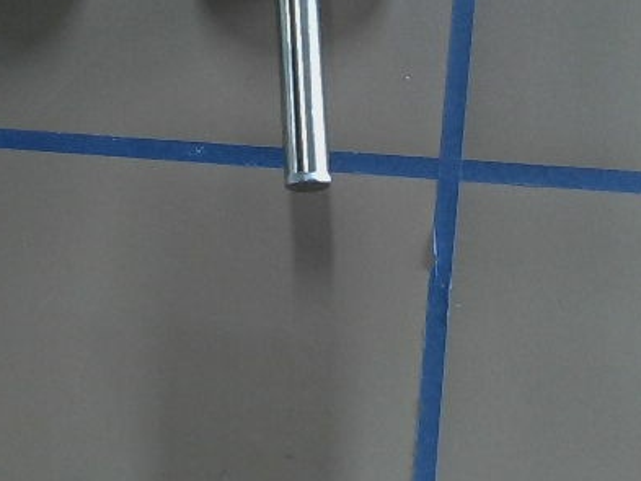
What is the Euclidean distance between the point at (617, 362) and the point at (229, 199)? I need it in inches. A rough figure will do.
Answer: Approximately 7 inches.
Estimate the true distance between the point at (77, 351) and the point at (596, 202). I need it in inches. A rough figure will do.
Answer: Approximately 10 inches.
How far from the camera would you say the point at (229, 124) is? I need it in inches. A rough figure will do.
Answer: Approximately 14 inches.
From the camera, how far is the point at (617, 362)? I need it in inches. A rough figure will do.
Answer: Approximately 13 inches.
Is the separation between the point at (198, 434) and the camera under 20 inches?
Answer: Yes.
